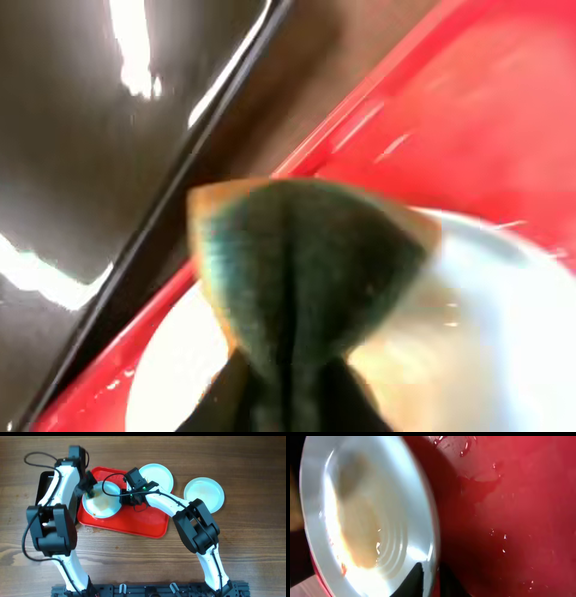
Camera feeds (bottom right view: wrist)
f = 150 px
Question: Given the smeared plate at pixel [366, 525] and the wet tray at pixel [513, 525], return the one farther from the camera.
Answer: the smeared plate

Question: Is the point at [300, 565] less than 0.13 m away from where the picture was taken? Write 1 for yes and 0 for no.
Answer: 0

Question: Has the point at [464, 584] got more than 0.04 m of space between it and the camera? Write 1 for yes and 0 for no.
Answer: 1

